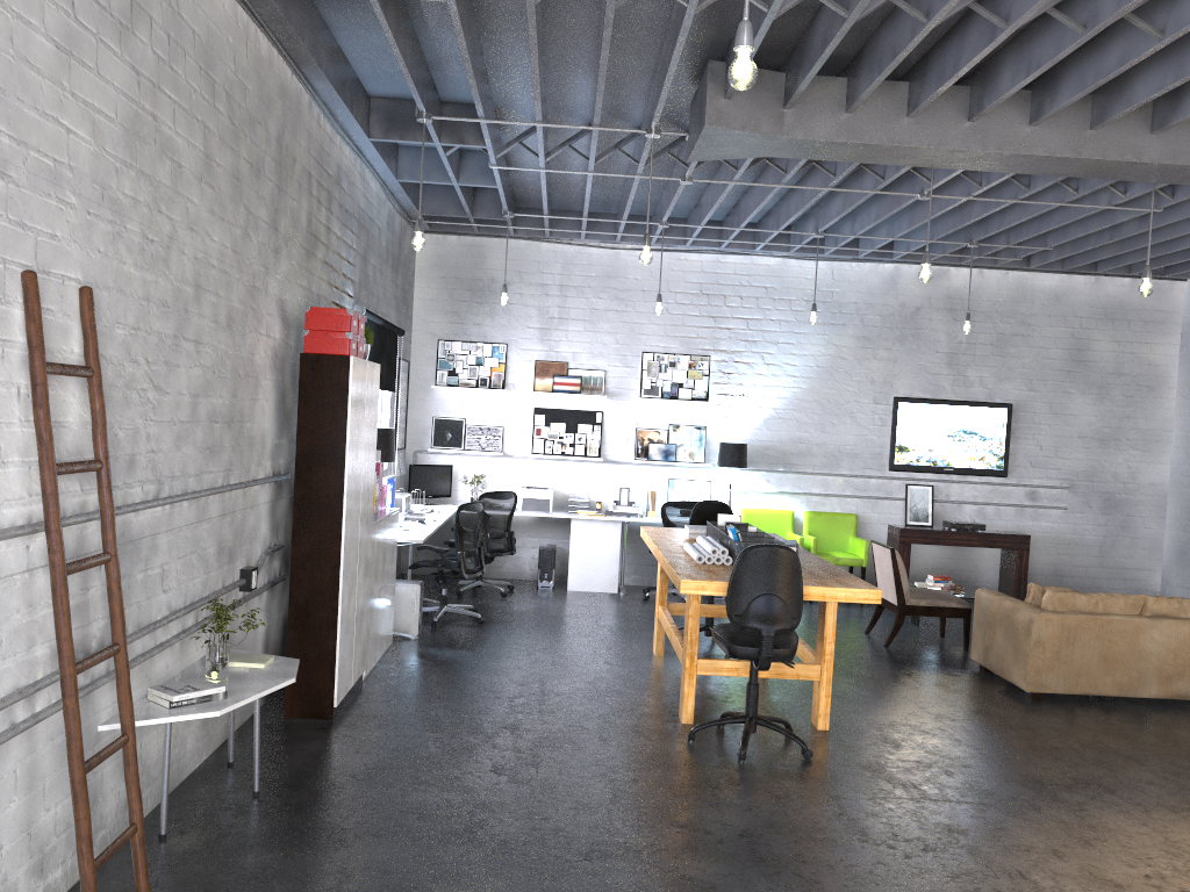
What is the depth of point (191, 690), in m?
4.195
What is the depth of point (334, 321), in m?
5.739
